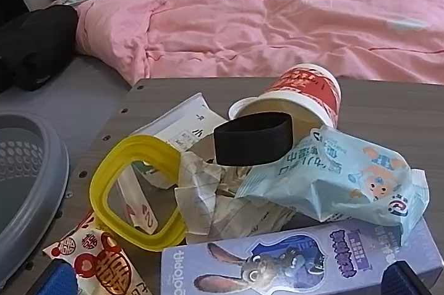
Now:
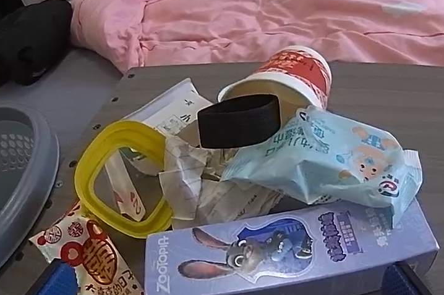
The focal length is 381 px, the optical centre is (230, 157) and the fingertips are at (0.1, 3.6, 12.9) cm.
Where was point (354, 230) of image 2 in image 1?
[364, 247]
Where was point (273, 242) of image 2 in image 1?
[286, 258]
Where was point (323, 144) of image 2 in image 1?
[336, 164]
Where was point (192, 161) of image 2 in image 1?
[206, 177]
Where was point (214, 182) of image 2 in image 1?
[229, 199]
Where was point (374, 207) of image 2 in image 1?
[383, 226]
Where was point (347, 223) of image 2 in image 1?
[358, 240]
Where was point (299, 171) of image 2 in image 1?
[313, 190]
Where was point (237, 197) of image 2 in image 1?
[251, 214]
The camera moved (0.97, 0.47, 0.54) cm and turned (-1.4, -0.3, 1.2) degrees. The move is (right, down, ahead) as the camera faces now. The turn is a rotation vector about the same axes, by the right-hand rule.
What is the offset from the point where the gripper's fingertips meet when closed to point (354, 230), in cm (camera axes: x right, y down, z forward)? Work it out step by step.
In image 1: (364, 247)
Lens distortion: too large to triangulate
Depth ≈ 18.3 cm
Right of the camera ≈ 6.3 cm
Down from the camera ≈ 3.7 cm
Offset = (right, down, depth) - fingertips = (6.3, 3.7, 18.3) - (0.1, 3.6, 12.9) = (6.2, 0.1, 5.4) cm
Between the fingers? no
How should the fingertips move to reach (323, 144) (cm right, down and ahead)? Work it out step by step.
In image 1: (336, 164)
Lens distortion: small
Without the rotation = (336, 164) rotated by (1.4, 0.3, -1.2) degrees = (338, 152)
Parallax in x = 338 - 323 = 15 px
Pixels from centre = 338 - 230 = 108 px
Depth = (focal length × move right - pixels from centre × move ahead) / parallax = (381 × 0.97 - 108 × 0.54) / 15 = (369.57 - 58.32) / 15 = 311.25 / 15 = 20.8 cm
Right of the camera = (x - centre x) × depth / focal length = (323 - 230) × 20.8 / 381 = 5.1 cm
Down from the camera = (y - centre y) × depth / focal length = (144 - 157) × 20.8 / 381 = -0.7 cm
Offset = (right, down, depth) - fingertips = (5.1, -0.7, 20.8) - (0.1, 3.6, 12.9) = (5.0, -4.3, 7.9) cm
Between the fingers? no
